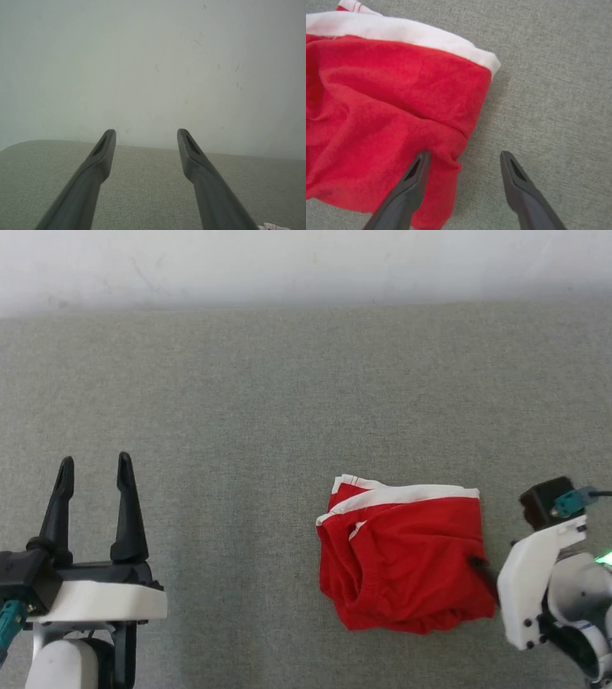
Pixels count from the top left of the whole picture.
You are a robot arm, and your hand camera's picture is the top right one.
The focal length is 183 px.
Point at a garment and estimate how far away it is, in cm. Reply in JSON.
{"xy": [370, 111], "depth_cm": 12.1}
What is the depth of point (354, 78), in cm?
12.7
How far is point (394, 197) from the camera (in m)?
0.074
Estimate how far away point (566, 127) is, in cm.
14.6
